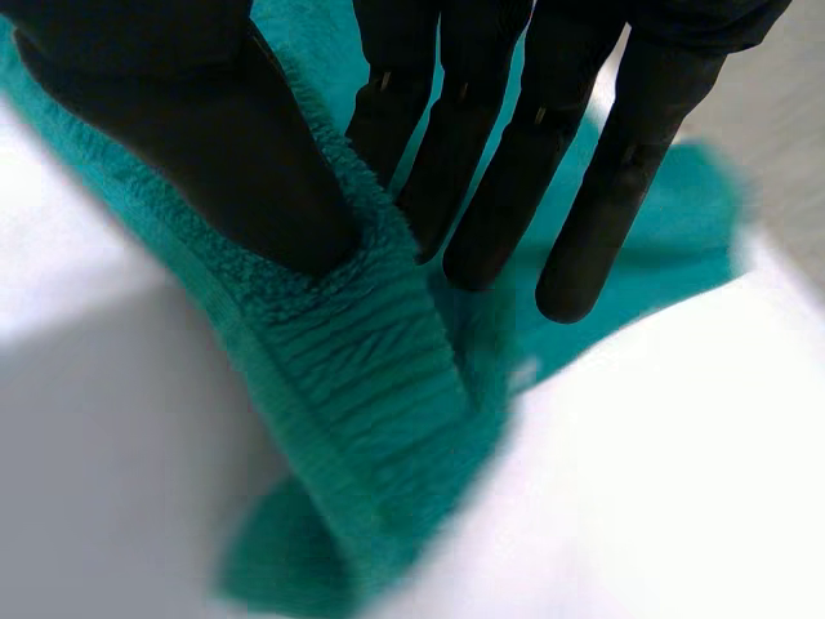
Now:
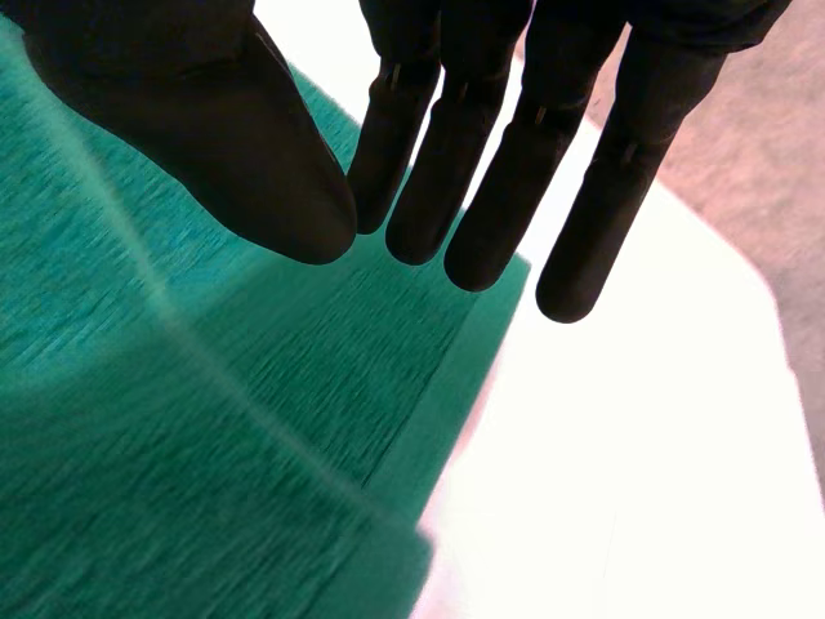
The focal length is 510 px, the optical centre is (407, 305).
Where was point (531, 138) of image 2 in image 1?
on the gripper
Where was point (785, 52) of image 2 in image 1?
out of view
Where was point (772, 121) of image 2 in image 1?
out of view
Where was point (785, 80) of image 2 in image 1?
out of view
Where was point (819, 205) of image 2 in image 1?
out of view
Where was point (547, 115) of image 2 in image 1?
on the gripper
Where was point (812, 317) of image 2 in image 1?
out of view
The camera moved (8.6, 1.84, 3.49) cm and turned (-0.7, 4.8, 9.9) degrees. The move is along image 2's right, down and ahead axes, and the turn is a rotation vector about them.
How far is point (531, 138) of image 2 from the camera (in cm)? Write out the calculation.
Match in image 1: it moves with the camera, so can't triangulate
Depth by eye: about 12.4 cm
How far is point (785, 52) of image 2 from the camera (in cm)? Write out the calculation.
Match in image 1: out of view, so can't triangulate
Depth by eye: about 43.8 cm
